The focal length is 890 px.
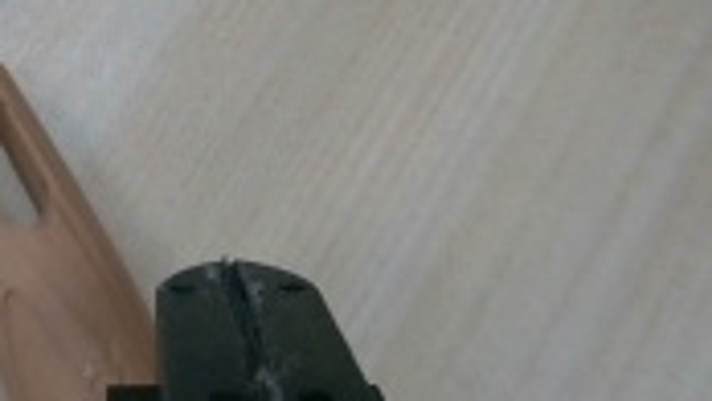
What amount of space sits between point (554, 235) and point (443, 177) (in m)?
0.021

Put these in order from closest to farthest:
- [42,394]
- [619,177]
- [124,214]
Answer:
[42,394]
[124,214]
[619,177]

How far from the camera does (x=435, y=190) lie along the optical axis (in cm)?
15.5

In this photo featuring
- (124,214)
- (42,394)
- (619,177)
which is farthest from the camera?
(619,177)

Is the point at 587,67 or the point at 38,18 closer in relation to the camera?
the point at 38,18

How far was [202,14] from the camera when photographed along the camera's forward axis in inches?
5.93

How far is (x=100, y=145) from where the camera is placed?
0.463ft

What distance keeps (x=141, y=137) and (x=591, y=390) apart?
8.4 centimetres

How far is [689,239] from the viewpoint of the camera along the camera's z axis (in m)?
0.165

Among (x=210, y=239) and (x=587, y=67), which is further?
(x=587, y=67)

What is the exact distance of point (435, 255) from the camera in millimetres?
152

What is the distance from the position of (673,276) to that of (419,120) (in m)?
0.050

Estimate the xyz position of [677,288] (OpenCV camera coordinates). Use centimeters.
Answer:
(5.2, 1.5, 16.2)

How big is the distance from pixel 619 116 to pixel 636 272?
0.027m

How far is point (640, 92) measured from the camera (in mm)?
169

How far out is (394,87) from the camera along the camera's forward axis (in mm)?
157

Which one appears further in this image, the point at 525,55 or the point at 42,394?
the point at 525,55

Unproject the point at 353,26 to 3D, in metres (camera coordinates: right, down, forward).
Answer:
(-0.001, -0.029, 0.157)

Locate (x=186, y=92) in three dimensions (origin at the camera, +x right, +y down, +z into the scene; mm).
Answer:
(-28, -18, 147)

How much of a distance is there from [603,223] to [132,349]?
0.084 meters

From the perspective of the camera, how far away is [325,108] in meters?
0.153

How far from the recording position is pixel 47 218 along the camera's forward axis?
130 mm

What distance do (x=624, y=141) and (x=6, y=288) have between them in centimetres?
10.7
